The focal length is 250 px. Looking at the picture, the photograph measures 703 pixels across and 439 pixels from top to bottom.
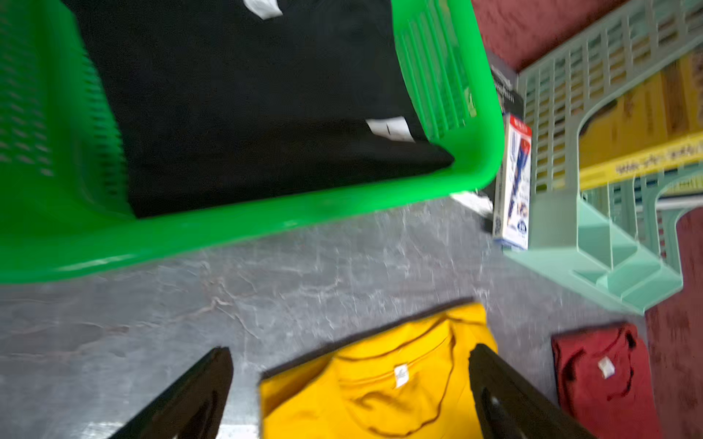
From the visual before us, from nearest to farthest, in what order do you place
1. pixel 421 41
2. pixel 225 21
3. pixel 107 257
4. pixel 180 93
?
pixel 107 257 < pixel 180 93 < pixel 225 21 < pixel 421 41

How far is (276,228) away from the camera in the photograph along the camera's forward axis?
0.132 m

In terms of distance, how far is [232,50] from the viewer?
0.208 m

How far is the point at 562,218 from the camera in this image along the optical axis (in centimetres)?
30.7

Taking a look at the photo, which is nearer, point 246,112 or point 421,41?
point 246,112

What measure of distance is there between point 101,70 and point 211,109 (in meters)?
0.065

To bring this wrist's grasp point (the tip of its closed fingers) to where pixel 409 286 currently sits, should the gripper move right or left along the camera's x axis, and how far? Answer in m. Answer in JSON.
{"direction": "right", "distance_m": 0.069}

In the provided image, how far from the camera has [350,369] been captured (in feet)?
0.766

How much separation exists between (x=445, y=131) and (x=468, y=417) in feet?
1.006

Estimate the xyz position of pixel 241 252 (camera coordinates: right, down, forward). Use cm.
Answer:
(-9.2, 2.8, 21.0)

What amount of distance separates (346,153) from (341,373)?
0.187 m

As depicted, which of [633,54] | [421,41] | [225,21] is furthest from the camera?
[633,54]

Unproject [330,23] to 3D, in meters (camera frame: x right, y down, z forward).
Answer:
(-0.020, -0.191, 0.259)

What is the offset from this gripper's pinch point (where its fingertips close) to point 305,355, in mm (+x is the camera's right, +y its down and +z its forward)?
(-39, 65, 124)

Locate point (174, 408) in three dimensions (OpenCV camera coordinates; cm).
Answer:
(-4.7, 4.8, 6.6)

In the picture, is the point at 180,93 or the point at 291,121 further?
the point at 291,121

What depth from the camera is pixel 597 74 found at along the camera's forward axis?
1.095 ft

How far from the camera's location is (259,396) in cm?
19.9

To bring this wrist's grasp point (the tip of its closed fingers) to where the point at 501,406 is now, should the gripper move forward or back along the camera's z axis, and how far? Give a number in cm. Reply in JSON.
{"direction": "back", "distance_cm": 1.9}

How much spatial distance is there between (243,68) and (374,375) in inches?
11.45

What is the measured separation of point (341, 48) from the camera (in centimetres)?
26.1

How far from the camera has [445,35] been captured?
259 mm

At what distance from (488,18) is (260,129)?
454 millimetres

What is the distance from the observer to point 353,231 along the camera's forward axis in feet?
0.855

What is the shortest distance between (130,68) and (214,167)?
0.284 feet

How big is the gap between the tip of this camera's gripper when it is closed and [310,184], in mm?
128

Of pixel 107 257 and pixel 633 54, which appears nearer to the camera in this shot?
pixel 107 257
